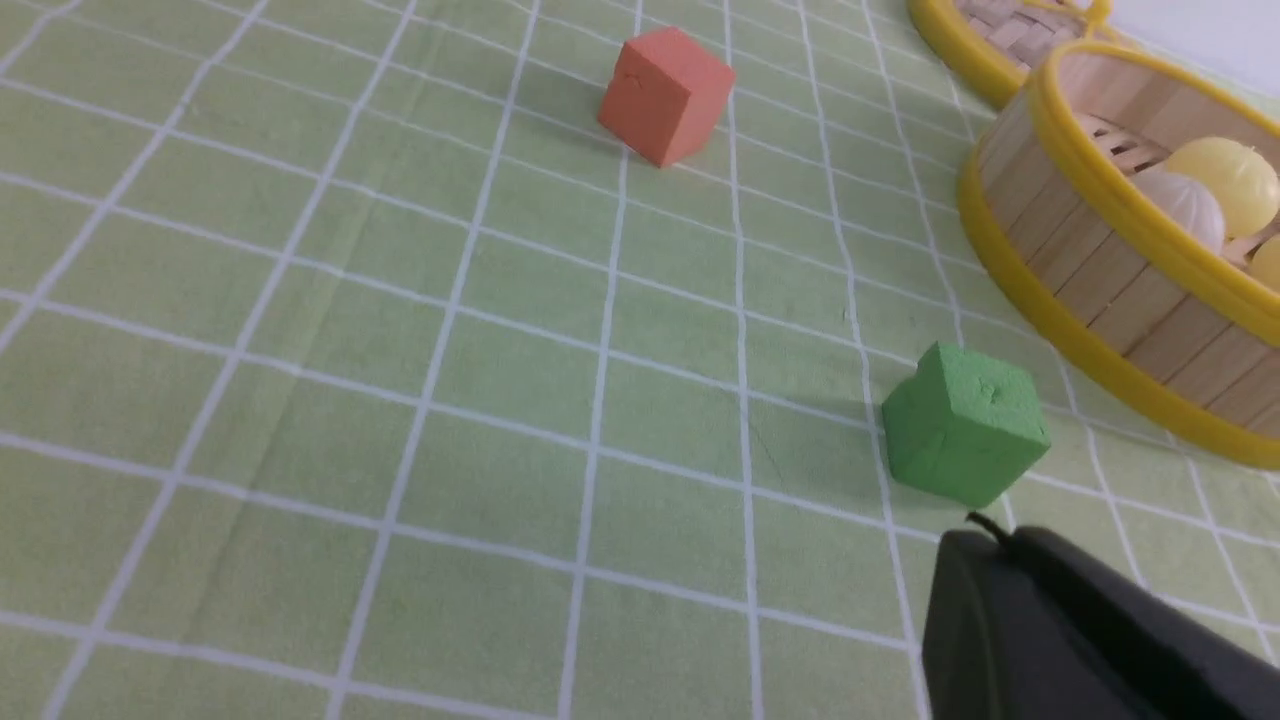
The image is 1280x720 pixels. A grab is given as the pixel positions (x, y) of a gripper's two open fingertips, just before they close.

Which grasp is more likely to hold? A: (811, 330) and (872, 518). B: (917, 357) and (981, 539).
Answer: B

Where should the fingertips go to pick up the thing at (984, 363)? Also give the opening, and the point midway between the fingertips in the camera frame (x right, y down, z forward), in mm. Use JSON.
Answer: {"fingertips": [[825, 385], [1065, 510]], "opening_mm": 86, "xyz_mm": [95, 24, 287]}

